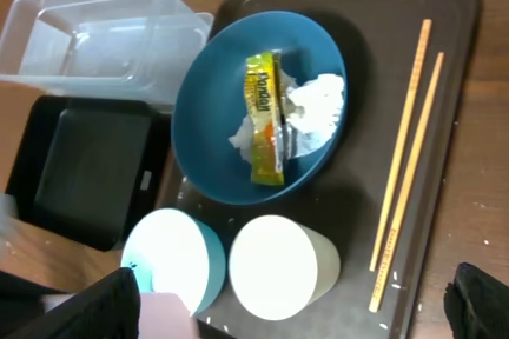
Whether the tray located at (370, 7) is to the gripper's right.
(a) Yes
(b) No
a
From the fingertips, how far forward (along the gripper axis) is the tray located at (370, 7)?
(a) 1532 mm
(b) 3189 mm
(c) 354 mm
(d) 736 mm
c
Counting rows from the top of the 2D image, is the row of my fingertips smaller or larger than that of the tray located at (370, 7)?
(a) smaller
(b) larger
b
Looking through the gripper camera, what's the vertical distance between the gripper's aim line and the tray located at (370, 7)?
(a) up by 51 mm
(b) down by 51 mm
a
